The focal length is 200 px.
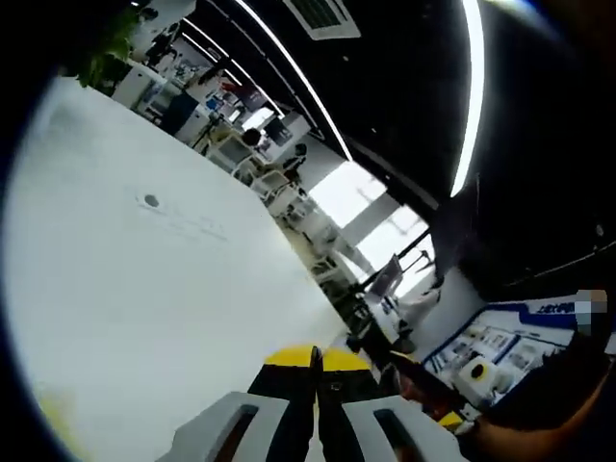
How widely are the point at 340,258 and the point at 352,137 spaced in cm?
338.6

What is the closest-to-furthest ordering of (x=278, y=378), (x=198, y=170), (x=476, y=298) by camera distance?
1. (x=278, y=378)
2. (x=198, y=170)
3. (x=476, y=298)

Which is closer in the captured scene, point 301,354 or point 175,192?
point 301,354

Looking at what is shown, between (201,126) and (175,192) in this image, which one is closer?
(175,192)

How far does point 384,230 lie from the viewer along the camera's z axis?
4.401m

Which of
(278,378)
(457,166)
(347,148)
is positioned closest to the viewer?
(278,378)

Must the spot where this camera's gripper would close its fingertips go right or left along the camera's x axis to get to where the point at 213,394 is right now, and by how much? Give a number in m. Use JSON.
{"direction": "left", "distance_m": 0.130}

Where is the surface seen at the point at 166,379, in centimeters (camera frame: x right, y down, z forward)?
(-17.2, 14.8, 14.6)

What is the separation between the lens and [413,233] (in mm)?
4150

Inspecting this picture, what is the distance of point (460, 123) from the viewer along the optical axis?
153.9 cm

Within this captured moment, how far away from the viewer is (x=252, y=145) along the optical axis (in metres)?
2.133

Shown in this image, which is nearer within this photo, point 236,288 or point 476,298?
point 236,288

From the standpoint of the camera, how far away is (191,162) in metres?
0.625

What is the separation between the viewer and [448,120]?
166.9 centimetres

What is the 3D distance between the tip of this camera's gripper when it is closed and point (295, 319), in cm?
41.3

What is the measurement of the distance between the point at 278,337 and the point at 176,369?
246mm

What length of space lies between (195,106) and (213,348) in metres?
2.644

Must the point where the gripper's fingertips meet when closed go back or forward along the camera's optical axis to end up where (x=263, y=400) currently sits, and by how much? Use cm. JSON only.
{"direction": "back", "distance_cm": 7.0}

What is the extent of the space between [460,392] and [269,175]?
279.3cm

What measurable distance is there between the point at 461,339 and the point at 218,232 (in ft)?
12.608

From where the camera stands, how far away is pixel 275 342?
1.230 ft

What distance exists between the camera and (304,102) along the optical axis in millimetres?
4113

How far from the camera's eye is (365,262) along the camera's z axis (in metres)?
4.292

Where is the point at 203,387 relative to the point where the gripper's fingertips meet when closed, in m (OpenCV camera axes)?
(-0.140, 0.122, 0.056)

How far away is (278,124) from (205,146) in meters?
1.454

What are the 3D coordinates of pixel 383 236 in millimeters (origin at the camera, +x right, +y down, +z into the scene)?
(1459, -289, 4377)

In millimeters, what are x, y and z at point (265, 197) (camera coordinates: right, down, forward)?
(-765, -744, 2811)
